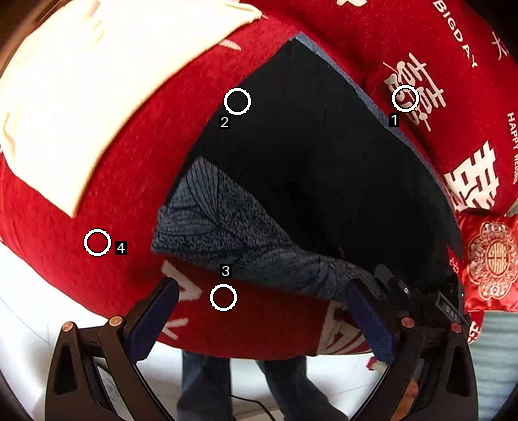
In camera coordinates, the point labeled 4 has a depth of 4.2 inches.
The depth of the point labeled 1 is 11.2 inches.
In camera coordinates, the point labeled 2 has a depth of 5.3 inches.
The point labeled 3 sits 5.6 inches from the camera.
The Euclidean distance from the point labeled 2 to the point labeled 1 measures 15.8 inches.
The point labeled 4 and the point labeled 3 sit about 4.1 inches from each other.
